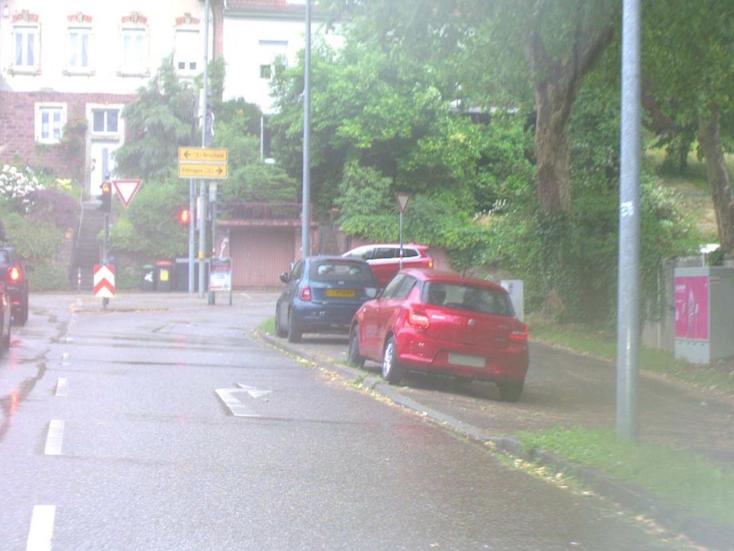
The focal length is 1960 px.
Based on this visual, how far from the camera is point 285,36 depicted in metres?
78.4

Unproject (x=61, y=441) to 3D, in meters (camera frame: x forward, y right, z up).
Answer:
(15.49, -2.41, -1.30)

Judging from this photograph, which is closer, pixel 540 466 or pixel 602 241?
pixel 540 466

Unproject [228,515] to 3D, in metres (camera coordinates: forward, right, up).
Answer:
(11.56, -0.82, -1.40)

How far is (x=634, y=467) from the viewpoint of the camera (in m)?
13.6

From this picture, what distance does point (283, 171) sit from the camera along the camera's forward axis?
238 ft

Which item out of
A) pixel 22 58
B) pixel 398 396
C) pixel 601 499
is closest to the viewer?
pixel 601 499

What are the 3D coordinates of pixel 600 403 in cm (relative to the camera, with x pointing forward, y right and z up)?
(2504, 298, -162)

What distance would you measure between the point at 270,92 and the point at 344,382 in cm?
5447

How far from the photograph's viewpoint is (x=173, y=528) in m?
10.8

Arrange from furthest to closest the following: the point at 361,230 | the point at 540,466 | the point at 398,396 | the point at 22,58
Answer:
the point at 22,58, the point at 361,230, the point at 398,396, the point at 540,466

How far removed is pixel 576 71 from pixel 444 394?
1774 centimetres

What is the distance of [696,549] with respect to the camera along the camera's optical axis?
35.1 ft

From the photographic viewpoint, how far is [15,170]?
77.1 metres

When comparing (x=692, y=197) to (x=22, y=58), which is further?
(x=22, y=58)

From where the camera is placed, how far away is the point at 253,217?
72667mm

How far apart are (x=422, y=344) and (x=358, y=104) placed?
1906 inches

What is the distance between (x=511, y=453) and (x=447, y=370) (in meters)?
7.55

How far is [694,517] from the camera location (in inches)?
453

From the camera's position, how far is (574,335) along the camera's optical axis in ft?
126

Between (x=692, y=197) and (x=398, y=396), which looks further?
(x=692, y=197)

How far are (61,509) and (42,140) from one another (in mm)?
67045

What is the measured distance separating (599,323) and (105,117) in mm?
41467
